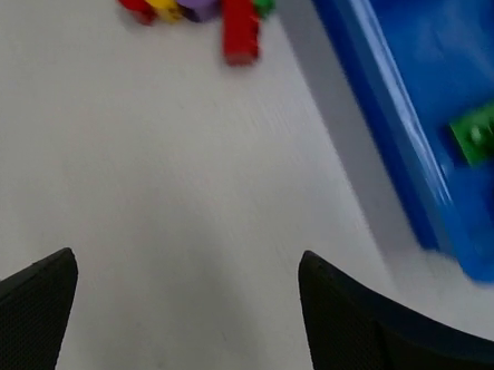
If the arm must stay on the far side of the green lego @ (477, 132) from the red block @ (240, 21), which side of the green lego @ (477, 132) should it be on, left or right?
right
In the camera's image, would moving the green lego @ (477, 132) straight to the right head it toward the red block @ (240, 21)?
no
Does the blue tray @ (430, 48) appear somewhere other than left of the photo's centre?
yes
